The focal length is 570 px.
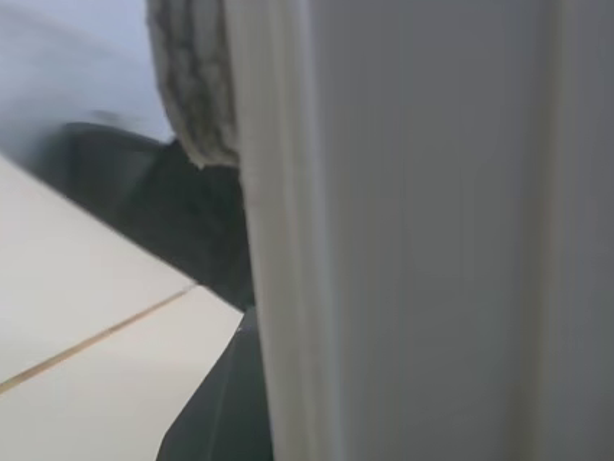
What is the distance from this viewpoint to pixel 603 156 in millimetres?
49

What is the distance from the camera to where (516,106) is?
4.8cm

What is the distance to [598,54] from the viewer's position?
0.155 feet

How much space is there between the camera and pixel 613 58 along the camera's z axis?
0.155ft

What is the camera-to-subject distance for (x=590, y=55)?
47mm

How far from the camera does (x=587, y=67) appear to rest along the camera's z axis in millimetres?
47

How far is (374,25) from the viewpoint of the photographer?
0.05 meters
